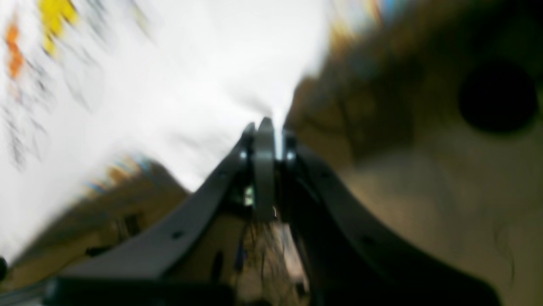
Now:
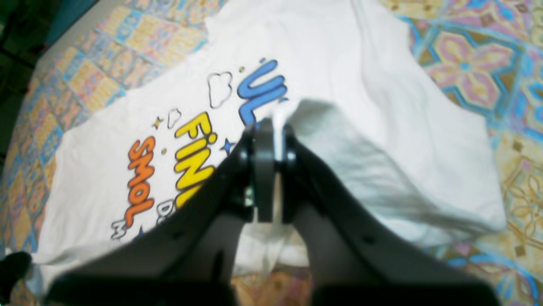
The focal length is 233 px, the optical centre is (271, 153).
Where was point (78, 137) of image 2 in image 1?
out of view
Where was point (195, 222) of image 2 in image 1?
on the gripper
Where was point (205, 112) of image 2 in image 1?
out of view
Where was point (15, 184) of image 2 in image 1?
out of view
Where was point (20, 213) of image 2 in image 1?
out of view
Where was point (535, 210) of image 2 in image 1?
out of view
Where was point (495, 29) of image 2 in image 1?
out of view
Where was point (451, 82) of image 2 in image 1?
out of view
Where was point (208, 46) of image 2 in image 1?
out of view
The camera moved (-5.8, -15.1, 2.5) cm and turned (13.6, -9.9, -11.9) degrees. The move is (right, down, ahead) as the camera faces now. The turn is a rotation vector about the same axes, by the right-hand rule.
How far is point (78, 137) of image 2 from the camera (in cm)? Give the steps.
In image 1: out of view, so can't triangulate
Depth ≈ 53.1 cm
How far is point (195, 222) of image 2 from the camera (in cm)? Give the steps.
In image 1: it moves with the camera, so can't triangulate
Depth ≈ 6.3 cm
